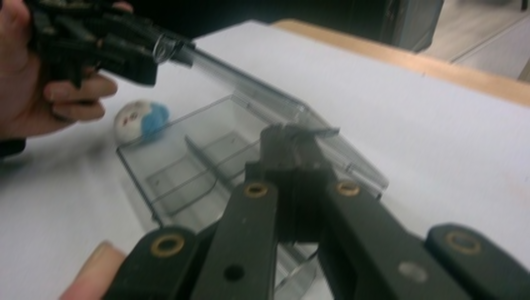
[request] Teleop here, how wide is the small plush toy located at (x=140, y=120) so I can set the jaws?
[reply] 6.2 centimetres or so.
